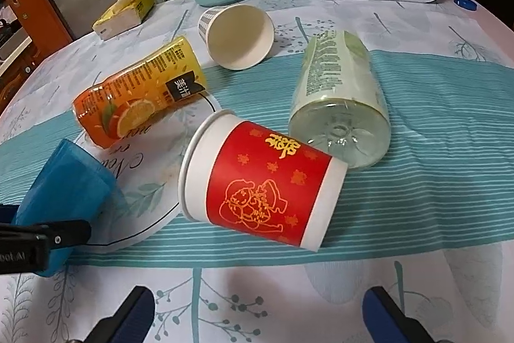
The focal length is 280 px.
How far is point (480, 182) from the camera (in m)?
0.163
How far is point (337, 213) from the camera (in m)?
0.176
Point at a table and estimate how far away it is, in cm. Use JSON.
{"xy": [485, 307], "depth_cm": 12.5}
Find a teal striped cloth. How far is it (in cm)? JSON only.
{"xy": [462, 151], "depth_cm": 17.7}
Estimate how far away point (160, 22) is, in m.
0.399
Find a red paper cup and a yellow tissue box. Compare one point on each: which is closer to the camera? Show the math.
Red paper cup: pixel (262, 183), depth ≈ 13.0 cm
Yellow tissue box: pixel (125, 10), depth ≈ 38.8 cm
Depths: 13.0 < 38.8
Closer to the camera: red paper cup
